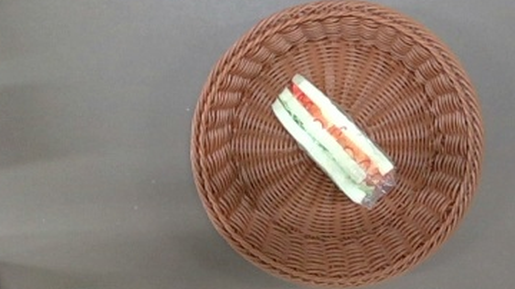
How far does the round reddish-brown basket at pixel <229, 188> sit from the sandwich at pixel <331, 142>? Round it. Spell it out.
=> fourteen centimetres
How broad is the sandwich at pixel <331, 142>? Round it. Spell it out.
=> five centimetres
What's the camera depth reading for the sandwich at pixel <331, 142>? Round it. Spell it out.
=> fifty-two centimetres
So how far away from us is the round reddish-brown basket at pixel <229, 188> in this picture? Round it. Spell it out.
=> fifty-nine centimetres
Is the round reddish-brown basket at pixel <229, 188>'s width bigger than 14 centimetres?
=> yes
